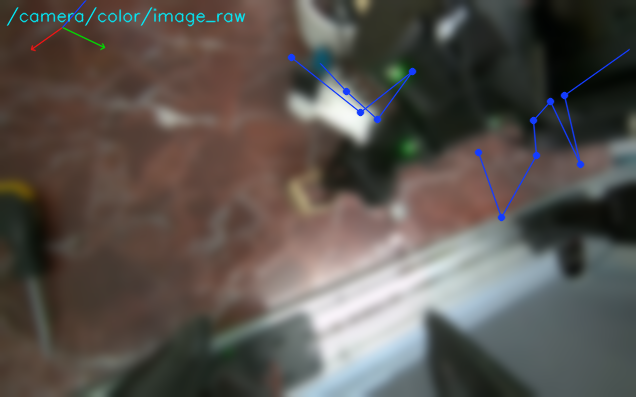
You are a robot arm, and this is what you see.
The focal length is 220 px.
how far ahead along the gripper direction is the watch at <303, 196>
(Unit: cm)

Approximately 19.6 cm

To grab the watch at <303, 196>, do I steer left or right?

Left

